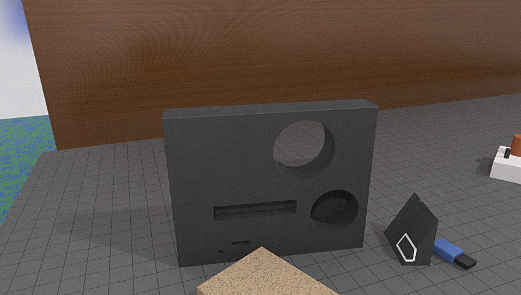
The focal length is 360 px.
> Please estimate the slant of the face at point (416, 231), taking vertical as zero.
About 28°
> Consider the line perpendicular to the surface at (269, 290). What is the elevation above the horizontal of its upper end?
About 90°
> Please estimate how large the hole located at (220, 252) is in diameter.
About 0.005 meters
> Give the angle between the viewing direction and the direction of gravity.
About 69°
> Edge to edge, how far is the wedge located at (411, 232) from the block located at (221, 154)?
About 0.026 meters
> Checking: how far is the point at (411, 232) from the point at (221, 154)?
About 0.179 meters
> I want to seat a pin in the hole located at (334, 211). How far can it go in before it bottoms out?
About 0.026 meters
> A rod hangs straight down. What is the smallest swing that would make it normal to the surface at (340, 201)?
About 90°
